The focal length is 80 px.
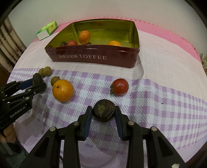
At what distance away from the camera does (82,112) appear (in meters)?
0.131

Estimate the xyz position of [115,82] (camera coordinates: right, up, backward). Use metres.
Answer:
(0.019, 0.009, -0.124)

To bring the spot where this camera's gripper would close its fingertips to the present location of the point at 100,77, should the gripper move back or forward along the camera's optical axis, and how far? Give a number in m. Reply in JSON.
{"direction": "forward", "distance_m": 0.026}

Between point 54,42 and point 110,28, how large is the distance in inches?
7.85

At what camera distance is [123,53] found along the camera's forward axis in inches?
5.04

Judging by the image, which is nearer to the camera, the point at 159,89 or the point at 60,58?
the point at 159,89

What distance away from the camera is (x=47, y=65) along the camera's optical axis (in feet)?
0.634

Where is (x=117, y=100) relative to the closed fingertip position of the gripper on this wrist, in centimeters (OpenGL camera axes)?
(2.3, 1.5, -0.4)

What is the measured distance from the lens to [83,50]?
0.141 meters

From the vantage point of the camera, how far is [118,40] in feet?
0.672

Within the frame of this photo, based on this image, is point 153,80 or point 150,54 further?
point 150,54

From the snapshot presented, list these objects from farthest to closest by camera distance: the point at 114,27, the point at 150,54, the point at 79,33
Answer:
the point at 79,33, the point at 114,27, the point at 150,54

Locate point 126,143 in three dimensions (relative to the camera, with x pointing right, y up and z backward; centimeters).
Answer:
(3.8, -9.0, -10.1)

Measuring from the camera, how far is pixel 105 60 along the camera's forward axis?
157 mm

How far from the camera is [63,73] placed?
17.1 centimetres

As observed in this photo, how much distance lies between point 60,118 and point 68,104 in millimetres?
33

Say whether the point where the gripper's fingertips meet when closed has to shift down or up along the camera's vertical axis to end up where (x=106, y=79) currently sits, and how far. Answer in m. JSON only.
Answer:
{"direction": "up", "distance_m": 0.053}

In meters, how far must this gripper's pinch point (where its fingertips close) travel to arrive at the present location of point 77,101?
0.052

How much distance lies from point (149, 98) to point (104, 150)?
11.4 centimetres

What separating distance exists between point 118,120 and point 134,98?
5.7cm

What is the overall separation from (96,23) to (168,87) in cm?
29.8

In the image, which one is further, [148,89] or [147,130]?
[148,89]

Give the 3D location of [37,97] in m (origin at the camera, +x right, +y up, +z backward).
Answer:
(-0.166, -0.026, -0.151)

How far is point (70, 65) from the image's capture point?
17.8 centimetres

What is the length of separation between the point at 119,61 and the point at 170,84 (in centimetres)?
13.1

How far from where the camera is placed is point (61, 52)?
0.154 metres

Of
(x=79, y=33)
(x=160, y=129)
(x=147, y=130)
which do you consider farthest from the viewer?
(x=79, y=33)
